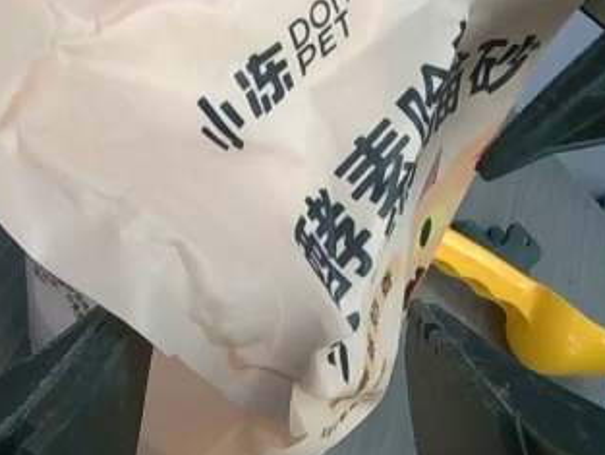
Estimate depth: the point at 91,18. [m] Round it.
0.14 metres

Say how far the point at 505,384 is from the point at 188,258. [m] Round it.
0.07 metres

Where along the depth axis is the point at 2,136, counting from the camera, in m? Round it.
0.13 metres

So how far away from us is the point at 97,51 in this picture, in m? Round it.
0.14 metres

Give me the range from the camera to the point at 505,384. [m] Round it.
0.10 metres

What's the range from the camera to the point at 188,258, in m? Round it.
0.14 metres

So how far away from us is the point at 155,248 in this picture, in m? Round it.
0.14 metres

